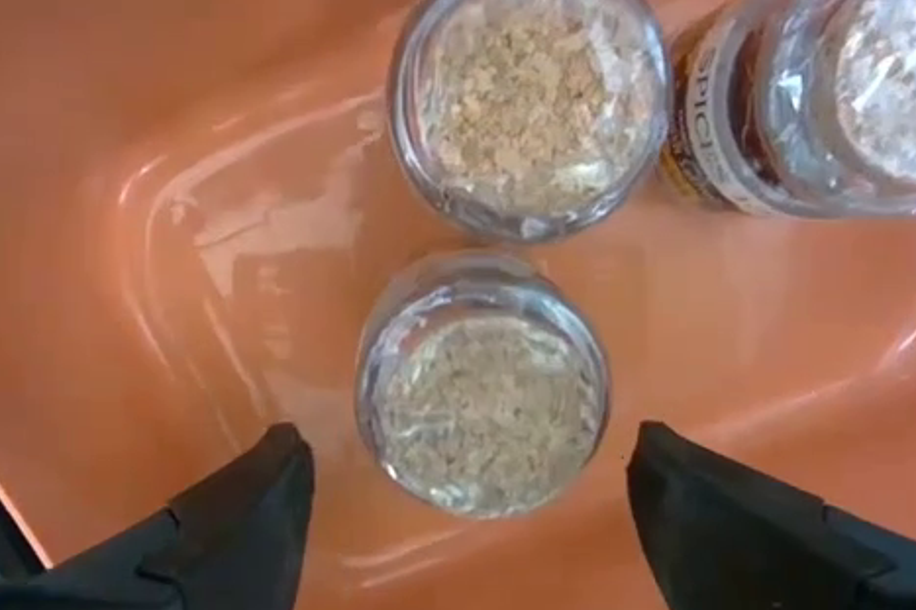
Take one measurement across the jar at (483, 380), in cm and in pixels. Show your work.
Actual size ≈ 3.6 cm
Edge pixels: (389, 475), (564, 300)
Size in pixels = √((564 − 389)² + (475 − 300)²) = 247 px
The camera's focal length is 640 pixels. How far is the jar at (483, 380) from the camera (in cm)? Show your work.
Distance = focal length × actual size / size in pixels = 640 × 3.6 / 247 = 9.3 cm
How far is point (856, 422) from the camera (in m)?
0.148
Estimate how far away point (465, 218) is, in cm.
8.7
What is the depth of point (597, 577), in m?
0.142
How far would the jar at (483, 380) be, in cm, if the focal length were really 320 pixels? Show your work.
Distance = focal length × actual size / size in pixels = 320 × 3.6 / 247 = 4.7 cm
